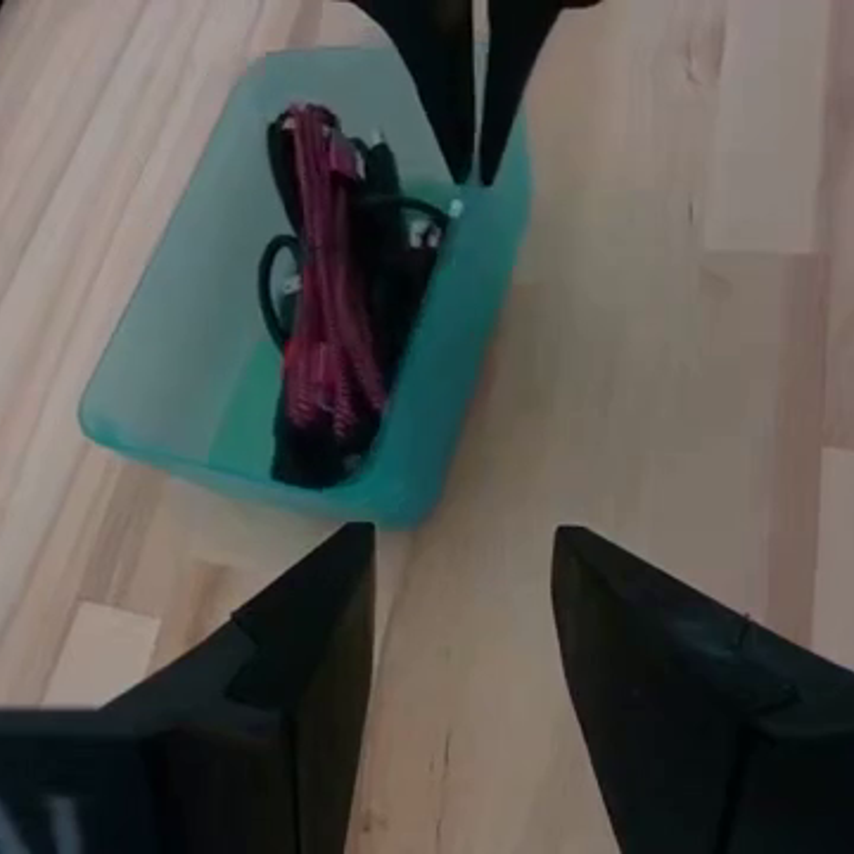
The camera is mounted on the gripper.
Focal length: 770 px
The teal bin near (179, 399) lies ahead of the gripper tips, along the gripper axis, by 22.1 cm.
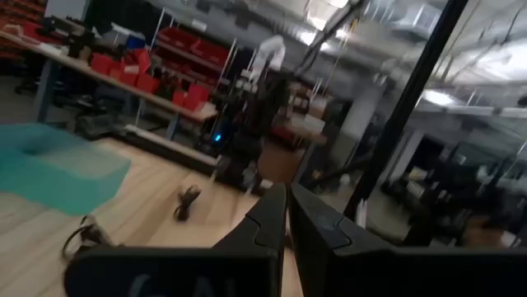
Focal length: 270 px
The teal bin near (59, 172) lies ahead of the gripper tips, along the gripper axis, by 24.2 cm.
